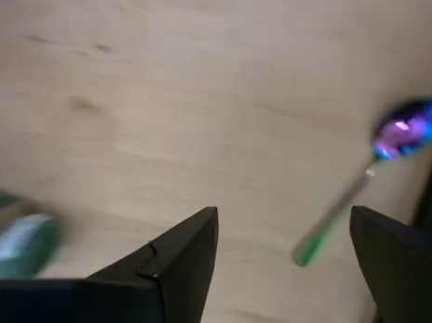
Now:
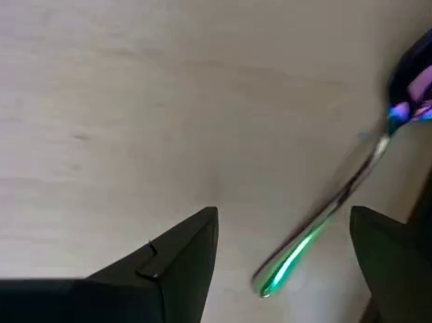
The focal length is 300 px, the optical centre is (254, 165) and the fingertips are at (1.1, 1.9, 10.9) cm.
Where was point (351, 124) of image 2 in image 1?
[352, 156]
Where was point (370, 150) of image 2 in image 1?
[366, 172]
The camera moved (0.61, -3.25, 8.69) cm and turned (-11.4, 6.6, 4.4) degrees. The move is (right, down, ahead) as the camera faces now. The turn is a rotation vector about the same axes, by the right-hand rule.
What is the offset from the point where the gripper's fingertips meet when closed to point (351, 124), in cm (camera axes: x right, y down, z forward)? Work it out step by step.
Match in image 1: (352, 156)
Lens distortion: small
Without the rotation = (352, 156) rotated by (11.4, -6.6, -4.4) degrees = (314, 90)
Disparity in x = 314 - 351 = -37 px
Pixels from centre = 314 - 254 = 60 px
Depth = (focal length * move right - pixels from centre * move ahead) / disparity = (300 * 0.61 - 60 * 8.69) / (-37) = (183 - 521.4) / (-37) = -338.4 / (-37) = 9.1 cm
Right of the camera = (x - centre x) * depth / focal length = (351 - 254) * 9.1 / 300 = 2.9 cm
Down from the camera = (y - centre y) * depth / focal length = (124 - 165) * 9.1 / 300 = -1.2 cm
From the fingertips = (right, down, depth) - fingertips = (2.9, -1.2, 9.1) - (1.1, 1.9, 10.9) = (1.8, -3.1, -1.8) cm
Would the fingertips close on that exact spot? no
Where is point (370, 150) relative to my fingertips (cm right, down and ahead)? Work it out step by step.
Match in image 1: (366, 172)
Lens distortion: small
Without the rotation = (366, 172) rotated by (11.4, -6.6, -4.4) degrees = (328, 105)
Disparity in y = 105 - 150 = -45 px
Pixels from centre = 105 - 165 = -60 px
Depth = (focal length * move down - pixels from centre * move ahead) / disparity = (300 * (-3.25) - (-60) * 8.69) / (-45) = (-975 - (-521.4)) / (-45) = -453.6 / (-45) = 10.1 cm
Right of the camera = (x - centre x) * depth / focal length = (370 - 254) * 10.1 / 300 = 3.9 cm
Down from the camera = (y - centre y) * depth / focal length = (150 - 165) * 10.1 / 300 = -0.5 cm
From the fingertips = (right, down, depth) - fingertips = (3.9, -0.5, 10.1) - (1.1, 1.9, 10.9) = (2.8, -2.4, -0.8) cm
Would the fingertips close on that exact spot? no
